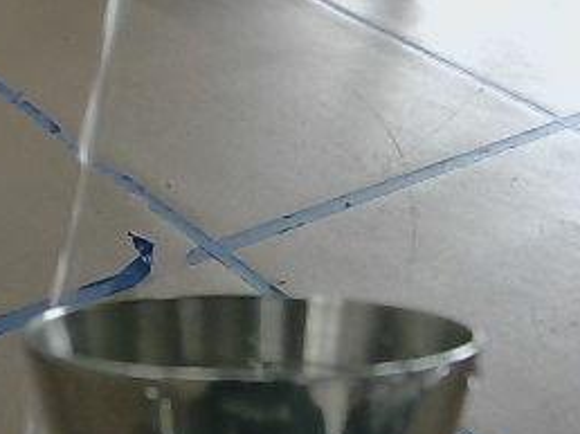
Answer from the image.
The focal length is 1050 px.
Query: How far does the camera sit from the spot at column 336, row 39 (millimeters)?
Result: 874 mm
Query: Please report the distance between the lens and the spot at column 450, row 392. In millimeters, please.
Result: 210 mm
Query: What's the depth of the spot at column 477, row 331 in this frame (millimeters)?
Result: 542 mm
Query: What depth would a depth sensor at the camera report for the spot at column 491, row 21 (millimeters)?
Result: 1041 mm
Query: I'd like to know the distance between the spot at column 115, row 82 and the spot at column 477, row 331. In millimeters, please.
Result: 288 mm
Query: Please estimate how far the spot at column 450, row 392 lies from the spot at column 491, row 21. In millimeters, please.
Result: 876 mm
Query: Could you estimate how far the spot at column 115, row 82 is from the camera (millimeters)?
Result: 681 mm
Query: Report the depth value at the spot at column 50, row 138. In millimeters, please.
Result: 589 mm
